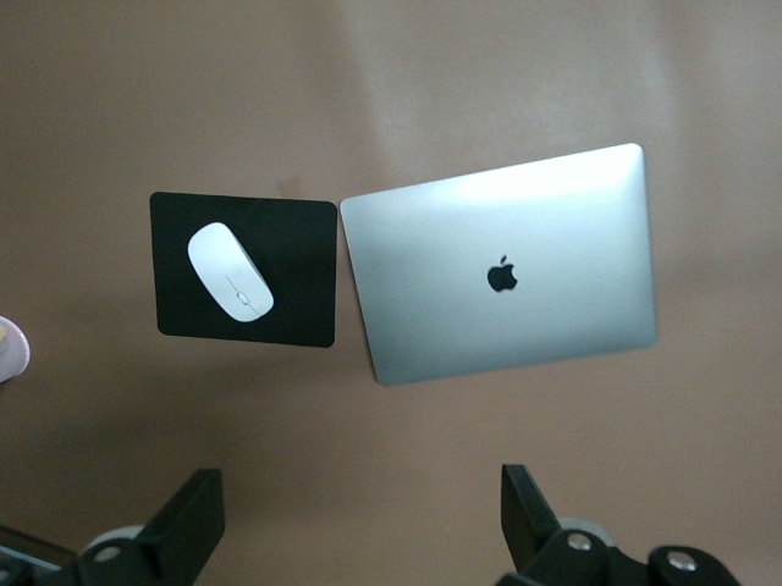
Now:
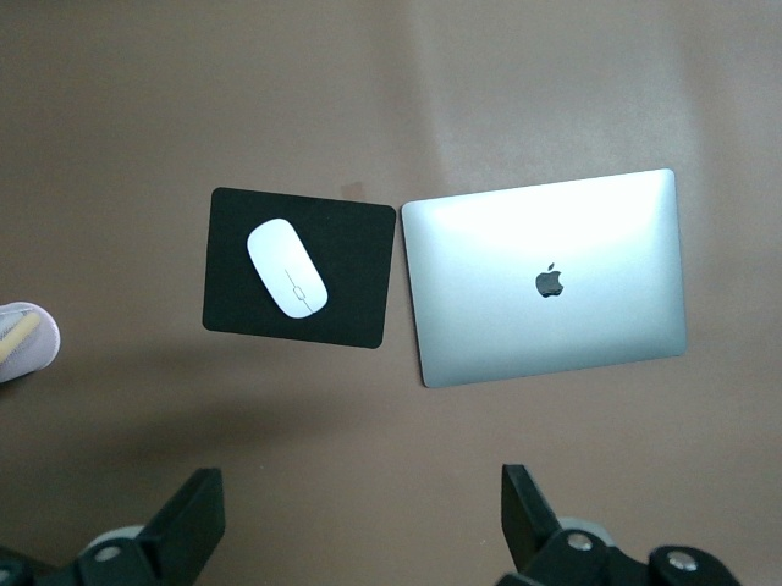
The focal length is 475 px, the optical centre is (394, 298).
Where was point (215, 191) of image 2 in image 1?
[152, 196]
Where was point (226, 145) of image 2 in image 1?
[157, 148]
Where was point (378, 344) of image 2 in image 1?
[330, 344]
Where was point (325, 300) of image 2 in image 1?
[271, 304]
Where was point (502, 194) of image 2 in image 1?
[448, 183]
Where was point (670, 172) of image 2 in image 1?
[637, 147]
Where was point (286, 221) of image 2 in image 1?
[224, 225]
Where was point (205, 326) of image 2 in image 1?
[162, 331]
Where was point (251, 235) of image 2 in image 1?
[190, 240]
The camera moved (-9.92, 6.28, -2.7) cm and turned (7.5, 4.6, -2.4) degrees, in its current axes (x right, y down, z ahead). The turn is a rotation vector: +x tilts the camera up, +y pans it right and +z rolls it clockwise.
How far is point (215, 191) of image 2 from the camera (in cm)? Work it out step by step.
Match in image 1: (152, 196)
Lens distortion: small
Corrected for the turn = (152, 196) rotated by (-7.5, -4.6, 2.4) degrees = (111, 246)
Disparity in x = 111 - 215 = -104 px
Pixels from centre = 111 - 394 = -283 px
Depth = (focal length * move right - pixels from centre * move ahead) / disparity = (475 * (-9.92) - (-283) * (-2.7)) / (-104) = (-4712 - 764.1) / (-104) = -5476.1 / (-104) = 52.7 cm
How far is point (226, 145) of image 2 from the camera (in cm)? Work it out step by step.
Match in image 1: (157, 148)
Lens distortion: small
Corrected for the turn = (157, 148) rotated by (-7.5, -4.6, 2.4) degrees = (122, 199)
Disparity in x = 122 - 226 = -104 px
Pixels from centre = 122 - 394 = -272 px
Depth = (focal length * move right - pixels from centre * move ahead) / disparity = (475 * (-9.92) - (-272) * (-2.7)) / (-104) = (-4712 - 734.4) / (-104) = -5446.4 / (-104) = 52.4 cm
